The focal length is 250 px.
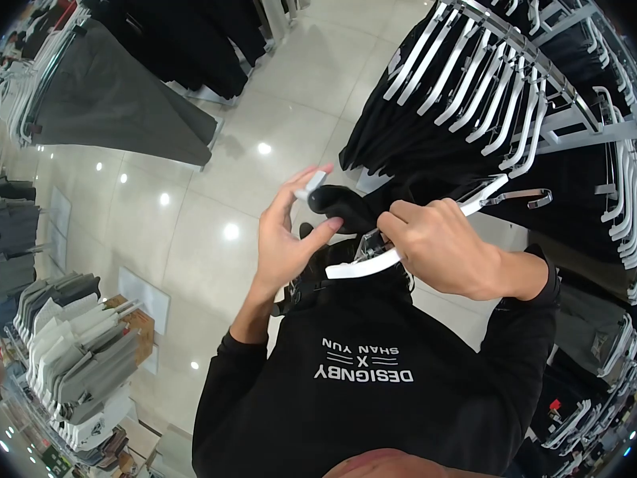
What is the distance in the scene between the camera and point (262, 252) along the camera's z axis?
0.926 ft

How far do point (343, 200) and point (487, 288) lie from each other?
0.579ft

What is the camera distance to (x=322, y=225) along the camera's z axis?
0.266 meters

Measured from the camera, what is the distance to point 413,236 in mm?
182

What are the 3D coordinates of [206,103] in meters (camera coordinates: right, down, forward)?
(-0.823, -1.006, 1.470)

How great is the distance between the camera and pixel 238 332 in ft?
1.165

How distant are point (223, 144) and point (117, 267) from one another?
1.455m

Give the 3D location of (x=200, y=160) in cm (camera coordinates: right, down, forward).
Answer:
(-63.1, -42.8, 116.1)

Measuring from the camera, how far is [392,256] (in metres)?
0.203

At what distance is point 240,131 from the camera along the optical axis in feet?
4.824

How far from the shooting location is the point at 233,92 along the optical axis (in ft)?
3.908

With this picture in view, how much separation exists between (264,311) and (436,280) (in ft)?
0.784

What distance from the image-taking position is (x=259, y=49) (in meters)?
1.119

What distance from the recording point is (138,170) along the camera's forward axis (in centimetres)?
149.4

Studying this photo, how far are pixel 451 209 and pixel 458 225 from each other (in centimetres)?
1.6

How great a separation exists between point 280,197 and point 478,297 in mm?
235

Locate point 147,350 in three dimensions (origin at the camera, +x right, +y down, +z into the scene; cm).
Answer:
(-150.1, 97.8, 159.2)
